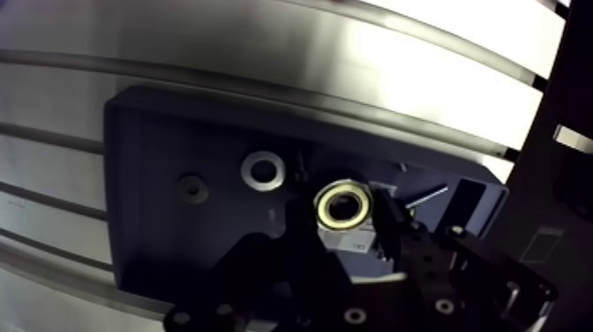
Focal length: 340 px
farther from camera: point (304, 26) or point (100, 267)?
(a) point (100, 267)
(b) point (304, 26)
a
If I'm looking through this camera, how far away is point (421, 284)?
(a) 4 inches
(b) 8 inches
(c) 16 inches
a
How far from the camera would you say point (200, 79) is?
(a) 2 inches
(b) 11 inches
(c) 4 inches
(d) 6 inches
d
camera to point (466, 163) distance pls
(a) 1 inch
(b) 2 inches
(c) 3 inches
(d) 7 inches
d
